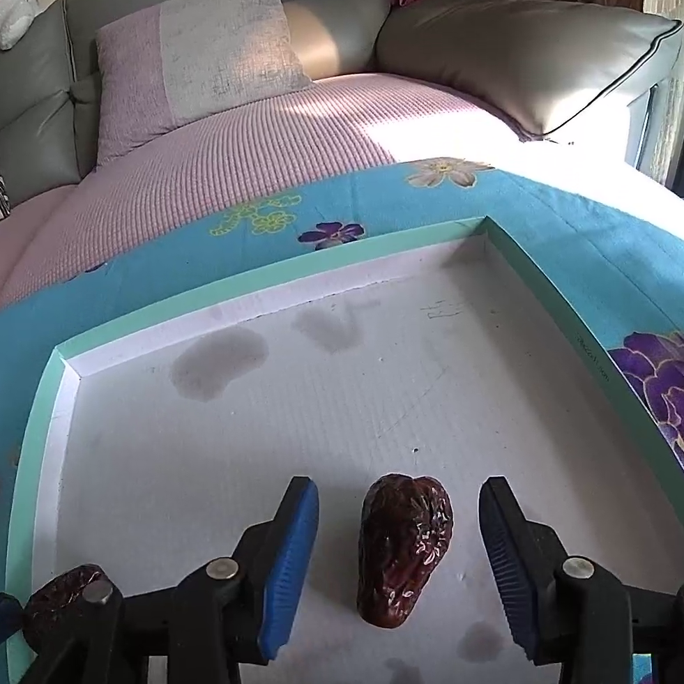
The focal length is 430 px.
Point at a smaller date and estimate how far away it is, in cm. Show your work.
Position in the image: (405, 549)
Opposite edges: (358, 547), (444, 556)
Apparent size = sqrt((444 - 358)^2 + (556 - 547)^2) = 86 px
Physical size: about 2.9 cm
Distance from the camera = focal length * physical size / apparent size = 430 * 2.9 / 86 = 14.5 cm
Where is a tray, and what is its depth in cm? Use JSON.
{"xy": [607, 381], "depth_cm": 17.2}
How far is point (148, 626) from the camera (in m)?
0.06
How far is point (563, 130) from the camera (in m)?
0.42
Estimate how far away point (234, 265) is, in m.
0.29
